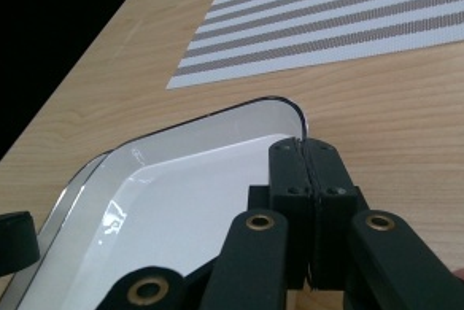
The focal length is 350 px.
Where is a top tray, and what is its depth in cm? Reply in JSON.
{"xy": [197, 194], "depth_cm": 19.3}
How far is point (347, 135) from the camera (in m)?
0.181
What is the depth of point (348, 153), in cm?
17.4
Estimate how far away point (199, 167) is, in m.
0.204
